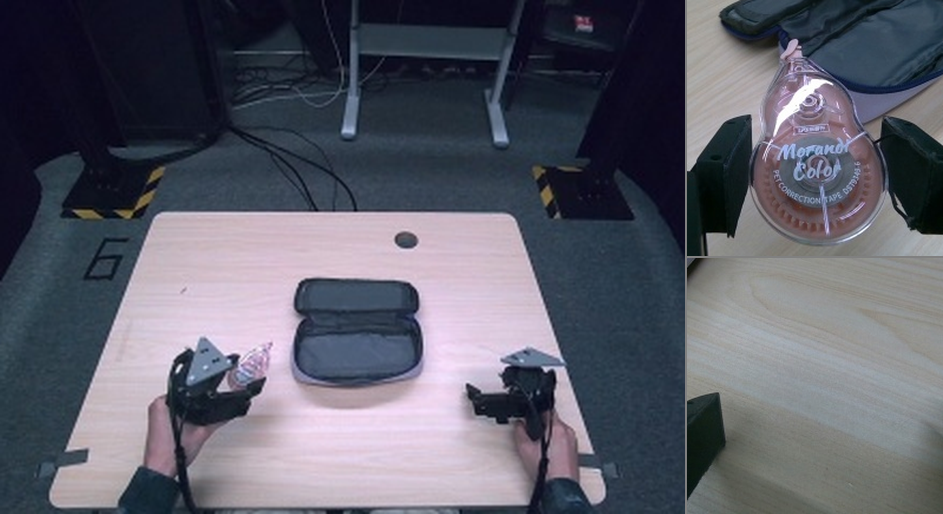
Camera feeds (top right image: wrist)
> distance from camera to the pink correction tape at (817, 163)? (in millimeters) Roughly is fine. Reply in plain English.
Close to 79 mm.
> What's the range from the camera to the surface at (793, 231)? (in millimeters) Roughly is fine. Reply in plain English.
I'd say 78 mm.
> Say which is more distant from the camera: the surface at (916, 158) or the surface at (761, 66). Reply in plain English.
The more distant is the surface at (761, 66).
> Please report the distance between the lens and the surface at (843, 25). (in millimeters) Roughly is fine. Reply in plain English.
Close to 274 mm.
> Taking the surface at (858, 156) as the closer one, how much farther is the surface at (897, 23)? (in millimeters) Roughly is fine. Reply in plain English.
About 192 mm further away.
